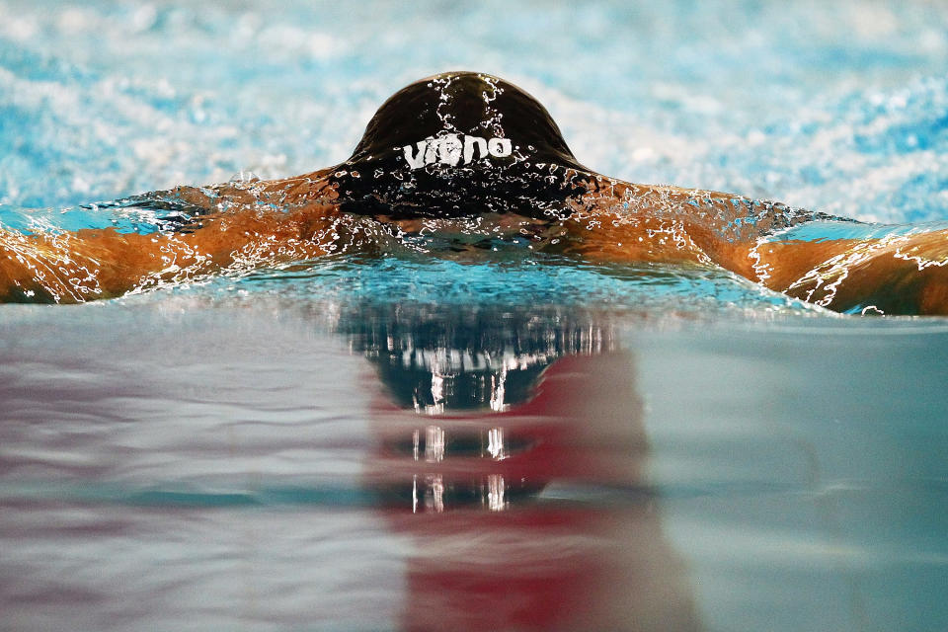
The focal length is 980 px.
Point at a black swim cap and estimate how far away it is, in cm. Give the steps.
Position in the image: (458, 153)
Edges: (336, 169), (567, 147)
Span in pixels = √((567 - 336)² + (169 - 147)²) = 232 px
Physical span ≈ 16.5 cm
Distance from the camera = focal length · physical span / span in pixels = 980 · 16.5 / 232 = 69.7 cm
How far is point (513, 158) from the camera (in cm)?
69.8
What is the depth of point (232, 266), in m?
0.626
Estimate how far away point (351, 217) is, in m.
0.660
